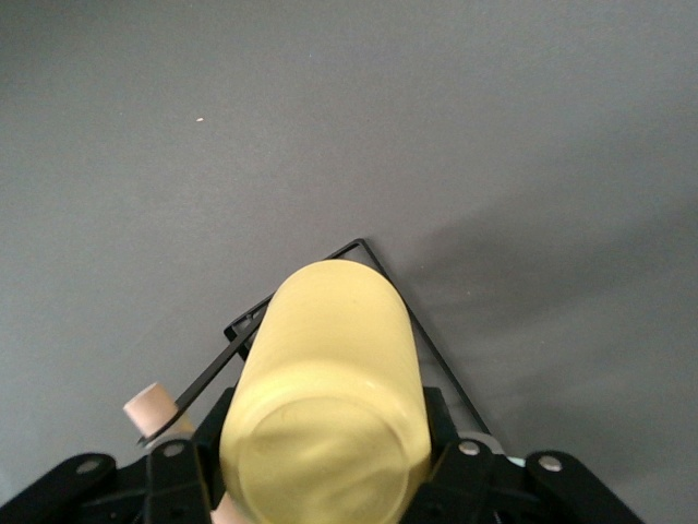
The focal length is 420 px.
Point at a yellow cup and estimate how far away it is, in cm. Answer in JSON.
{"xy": [325, 436], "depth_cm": 10.7}
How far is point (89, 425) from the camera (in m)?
0.376
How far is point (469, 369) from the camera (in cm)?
31.5
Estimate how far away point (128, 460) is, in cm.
38.0
